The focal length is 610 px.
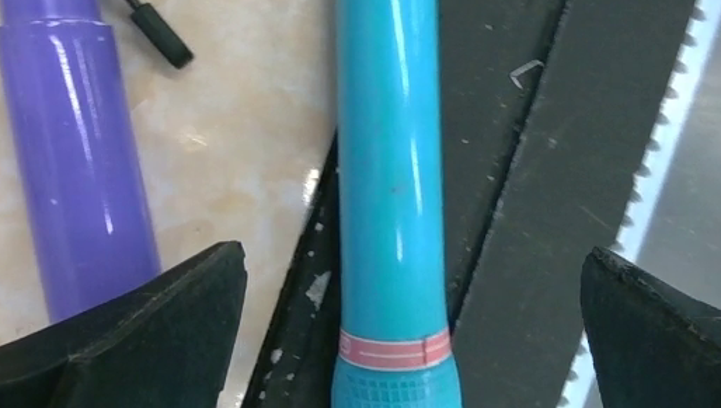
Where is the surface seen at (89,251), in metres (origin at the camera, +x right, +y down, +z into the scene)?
(-0.076, 0.013, 0.178)

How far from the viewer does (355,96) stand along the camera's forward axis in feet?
0.615

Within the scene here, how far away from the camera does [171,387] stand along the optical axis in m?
0.110

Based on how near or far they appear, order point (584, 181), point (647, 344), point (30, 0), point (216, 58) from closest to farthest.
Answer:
point (647, 344) < point (30, 0) < point (216, 58) < point (584, 181)

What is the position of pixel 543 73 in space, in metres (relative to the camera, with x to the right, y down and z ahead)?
(0.069, -0.049, 0.221)

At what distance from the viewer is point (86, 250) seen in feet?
0.583

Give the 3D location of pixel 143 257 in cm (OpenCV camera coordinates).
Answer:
(-6.4, 1.6, 18.5)

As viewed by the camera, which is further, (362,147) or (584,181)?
(584,181)

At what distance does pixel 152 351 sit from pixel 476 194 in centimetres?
14.6

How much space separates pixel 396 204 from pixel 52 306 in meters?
0.104

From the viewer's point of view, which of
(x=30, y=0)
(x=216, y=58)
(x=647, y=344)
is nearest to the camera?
(x=647, y=344)

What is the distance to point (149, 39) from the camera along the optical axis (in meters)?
0.188

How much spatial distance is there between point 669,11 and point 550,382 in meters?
0.153

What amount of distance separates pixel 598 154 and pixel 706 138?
0.170 feet

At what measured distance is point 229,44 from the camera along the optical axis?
0.669 feet

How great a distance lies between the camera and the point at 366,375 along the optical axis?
0.624ft

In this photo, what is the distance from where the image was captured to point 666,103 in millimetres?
231

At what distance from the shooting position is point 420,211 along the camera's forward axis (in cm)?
18.8

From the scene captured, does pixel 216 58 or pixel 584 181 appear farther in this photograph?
pixel 584 181

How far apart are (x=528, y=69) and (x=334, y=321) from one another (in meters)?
0.117

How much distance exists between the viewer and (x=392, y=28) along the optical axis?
182 millimetres

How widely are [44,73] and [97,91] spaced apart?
0.014 m
